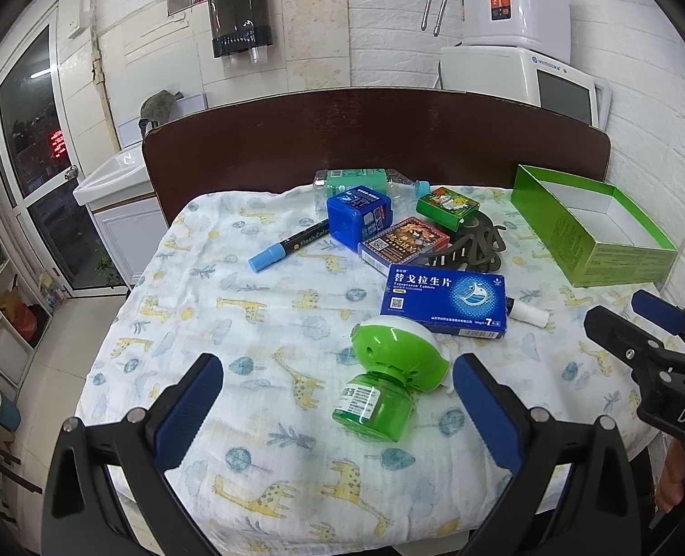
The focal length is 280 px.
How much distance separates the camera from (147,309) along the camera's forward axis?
0.839 ft

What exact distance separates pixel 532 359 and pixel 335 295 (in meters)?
0.19

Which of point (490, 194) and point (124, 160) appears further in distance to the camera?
point (124, 160)

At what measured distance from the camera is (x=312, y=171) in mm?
363

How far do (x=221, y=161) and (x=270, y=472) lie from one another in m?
0.38

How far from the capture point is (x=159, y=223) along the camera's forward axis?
62.2cm

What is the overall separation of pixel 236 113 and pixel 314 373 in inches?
12.99

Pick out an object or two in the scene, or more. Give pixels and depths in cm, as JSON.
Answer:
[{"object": "white tube", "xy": [528, 315], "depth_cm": 20.8}, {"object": "dark headboard", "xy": [377, 135], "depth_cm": 33.1}, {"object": "blue medicine carton", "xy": [447, 302], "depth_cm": 21.2}, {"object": "green repellent bottle", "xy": [386, 379], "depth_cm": 15.2}]

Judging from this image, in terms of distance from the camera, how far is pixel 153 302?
262 millimetres

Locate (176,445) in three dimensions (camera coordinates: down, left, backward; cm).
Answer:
(5.2, 5.1, -6.3)

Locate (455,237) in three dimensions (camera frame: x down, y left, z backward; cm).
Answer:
(-4.6, -12.9, -29.7)

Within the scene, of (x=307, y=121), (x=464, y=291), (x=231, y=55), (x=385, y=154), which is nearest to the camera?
(x=464, y=291)

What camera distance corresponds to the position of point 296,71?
638 millimetres

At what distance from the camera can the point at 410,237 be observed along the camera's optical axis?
29.0cm

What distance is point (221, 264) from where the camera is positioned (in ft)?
1.00

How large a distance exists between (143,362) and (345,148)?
0.35 meters

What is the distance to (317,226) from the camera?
12.71 inches

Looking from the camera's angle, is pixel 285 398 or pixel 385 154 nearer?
pixel 285 398
